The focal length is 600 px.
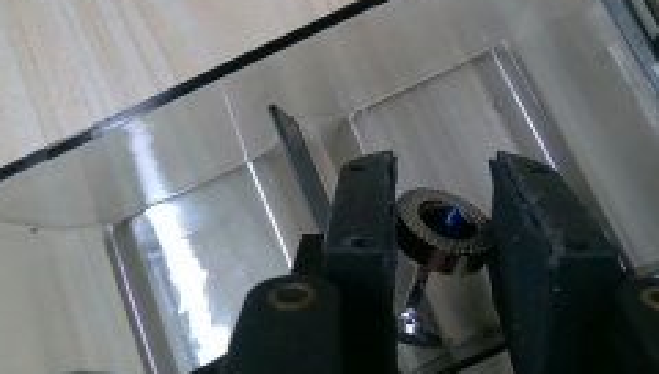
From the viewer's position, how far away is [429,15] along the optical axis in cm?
11.2

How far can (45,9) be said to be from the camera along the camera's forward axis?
0.545 feet

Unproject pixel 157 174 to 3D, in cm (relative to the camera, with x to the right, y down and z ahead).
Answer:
(-3.7, -0.3, 13.4)

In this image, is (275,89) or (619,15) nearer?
(619,15)

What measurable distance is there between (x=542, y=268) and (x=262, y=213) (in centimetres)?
8.4

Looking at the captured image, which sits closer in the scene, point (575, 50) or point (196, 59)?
point (575, 50)

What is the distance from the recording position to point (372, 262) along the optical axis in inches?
2.88

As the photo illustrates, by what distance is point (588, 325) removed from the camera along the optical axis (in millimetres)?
69

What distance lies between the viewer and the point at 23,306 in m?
0.125

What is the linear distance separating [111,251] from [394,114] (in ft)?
0.248

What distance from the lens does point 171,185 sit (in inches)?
5.67

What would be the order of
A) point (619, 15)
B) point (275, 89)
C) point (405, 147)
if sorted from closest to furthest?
point (619, 15), point (275, 89), point (405, 147)

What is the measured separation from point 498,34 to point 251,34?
62mm

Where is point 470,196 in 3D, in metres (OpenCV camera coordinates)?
(0.032, 0.002, 0.134)

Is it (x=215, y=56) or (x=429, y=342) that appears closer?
(x=429, y=342)

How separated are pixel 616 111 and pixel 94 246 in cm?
12.7

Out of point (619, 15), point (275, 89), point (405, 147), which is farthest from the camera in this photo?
point (405, 147)

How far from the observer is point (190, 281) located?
145 mm

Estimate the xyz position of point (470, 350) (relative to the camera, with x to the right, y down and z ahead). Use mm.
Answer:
(31, 35, 128)

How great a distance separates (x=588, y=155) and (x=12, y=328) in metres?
0.123

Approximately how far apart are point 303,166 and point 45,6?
3.56 inches

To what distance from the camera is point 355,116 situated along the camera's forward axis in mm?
143

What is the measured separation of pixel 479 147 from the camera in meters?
0.136
